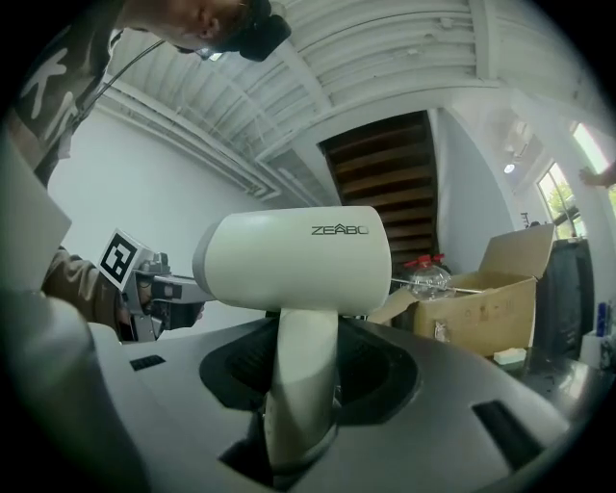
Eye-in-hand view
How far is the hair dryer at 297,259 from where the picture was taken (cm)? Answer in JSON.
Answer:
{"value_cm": 7.3}
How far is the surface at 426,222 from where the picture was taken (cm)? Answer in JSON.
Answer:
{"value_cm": 179.7}
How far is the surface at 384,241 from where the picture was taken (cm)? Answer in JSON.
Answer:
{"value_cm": 7.4}
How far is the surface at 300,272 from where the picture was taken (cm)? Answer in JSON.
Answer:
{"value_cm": 7.3}
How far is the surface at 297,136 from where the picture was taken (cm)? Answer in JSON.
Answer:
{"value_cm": 139.8}
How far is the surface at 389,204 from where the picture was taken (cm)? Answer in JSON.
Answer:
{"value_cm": 179.0}
